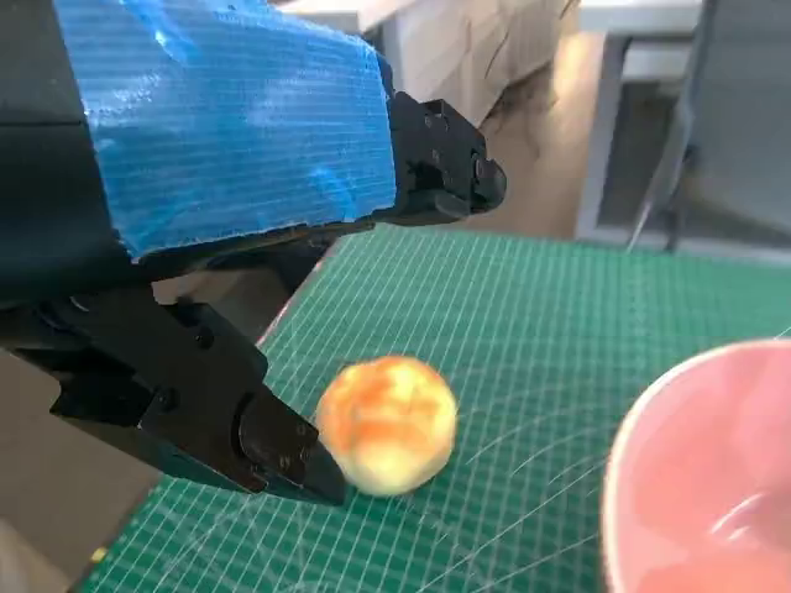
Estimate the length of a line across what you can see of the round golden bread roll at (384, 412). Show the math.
Real size ≈ 7.5 cm
Edge pixels: (354, 364), (427, 479)
Size in pixels = √((427 - 354)² + (479 - 364)²) = 136 px
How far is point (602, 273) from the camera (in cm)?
38.8
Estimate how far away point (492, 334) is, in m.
0.349
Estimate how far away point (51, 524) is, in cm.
106.9
